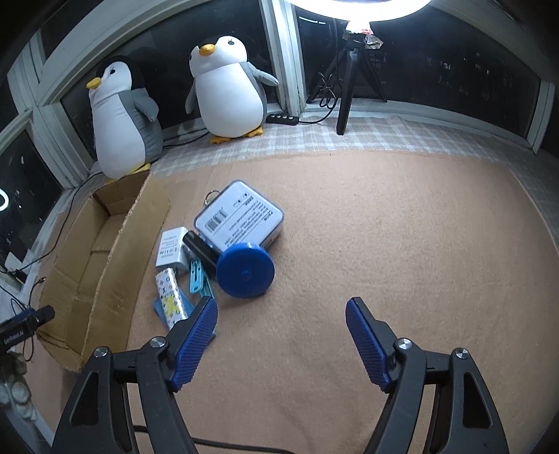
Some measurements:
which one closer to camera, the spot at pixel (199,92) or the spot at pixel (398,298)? the spot at pixel (398,298)
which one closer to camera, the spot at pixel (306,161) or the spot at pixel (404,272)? the spot at pixel (404,272)
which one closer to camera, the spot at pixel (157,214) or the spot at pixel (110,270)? the spot at pixel (110,270)
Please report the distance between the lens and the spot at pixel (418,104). 37.1 centimetres
